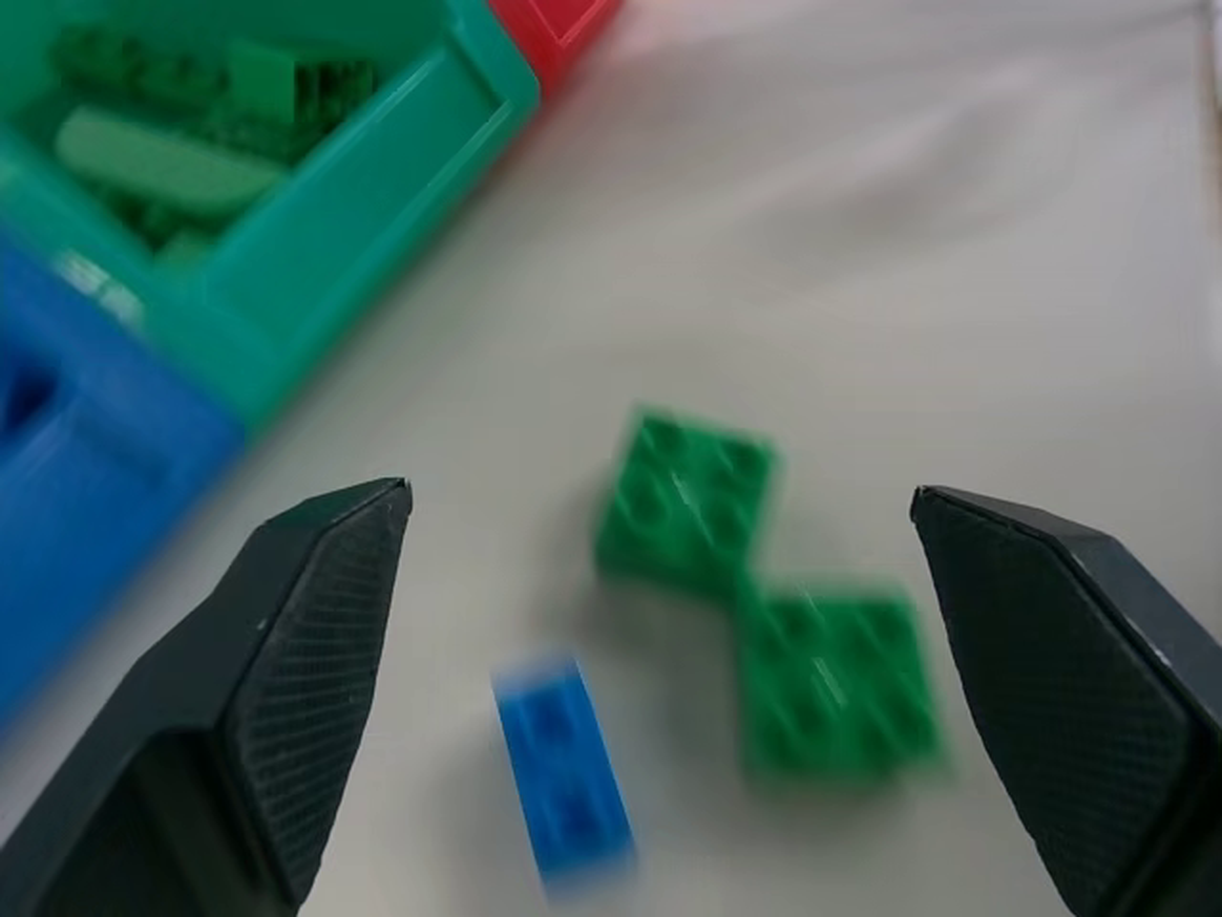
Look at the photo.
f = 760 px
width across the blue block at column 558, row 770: 1.6 centimeters
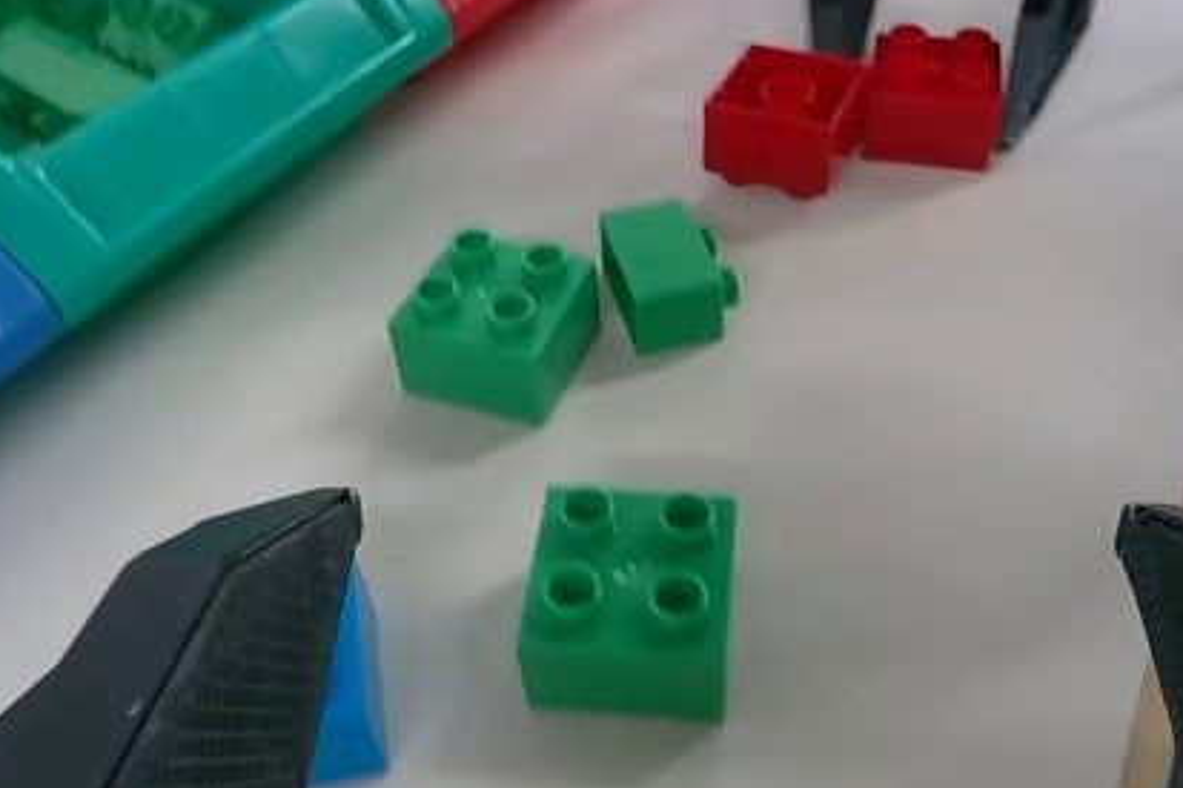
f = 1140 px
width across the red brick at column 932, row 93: 3.1 centimeters
